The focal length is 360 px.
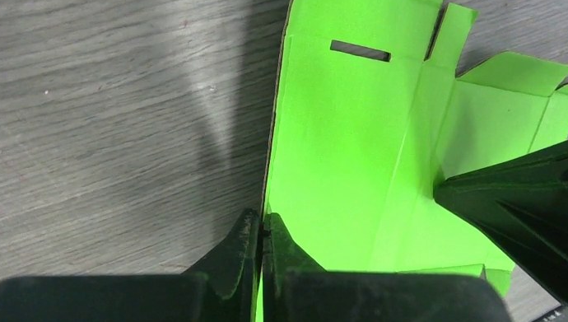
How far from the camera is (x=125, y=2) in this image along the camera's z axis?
12.1 centimetres

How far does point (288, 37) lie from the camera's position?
145 millimetres

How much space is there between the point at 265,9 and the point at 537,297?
32.2 cm

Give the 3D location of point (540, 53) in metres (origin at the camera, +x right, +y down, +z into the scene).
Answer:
(0.145, -0.061, 0.210)

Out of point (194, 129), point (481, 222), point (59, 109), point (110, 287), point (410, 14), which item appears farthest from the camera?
point (481, 222)

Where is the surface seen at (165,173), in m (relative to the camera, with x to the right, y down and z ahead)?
(-0.049, 0.005, 0.144)

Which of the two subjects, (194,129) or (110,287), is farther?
(194,129)

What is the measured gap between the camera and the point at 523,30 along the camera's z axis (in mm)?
199

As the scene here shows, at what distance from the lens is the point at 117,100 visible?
128mm

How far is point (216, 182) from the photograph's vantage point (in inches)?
6.07

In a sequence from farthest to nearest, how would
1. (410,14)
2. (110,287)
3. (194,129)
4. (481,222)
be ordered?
1. (481,222)
2. (410,14)
3. (194,129)
4. (110,287)

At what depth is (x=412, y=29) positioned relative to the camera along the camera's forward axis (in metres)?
0.167

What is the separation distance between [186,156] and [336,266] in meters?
0.100

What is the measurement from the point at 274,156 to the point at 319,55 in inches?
1.84

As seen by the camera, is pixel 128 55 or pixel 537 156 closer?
pixel 128 55

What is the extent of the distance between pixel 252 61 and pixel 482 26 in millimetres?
124

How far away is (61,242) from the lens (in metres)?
0.135

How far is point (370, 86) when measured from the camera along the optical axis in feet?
0.549

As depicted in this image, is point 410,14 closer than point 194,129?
No

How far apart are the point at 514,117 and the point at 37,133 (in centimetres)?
24.1

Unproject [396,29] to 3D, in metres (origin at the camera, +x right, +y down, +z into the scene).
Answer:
(0.050, -0.059, 0.164)

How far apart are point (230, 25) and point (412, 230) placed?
15.2cm

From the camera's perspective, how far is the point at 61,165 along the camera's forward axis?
0.127 metres
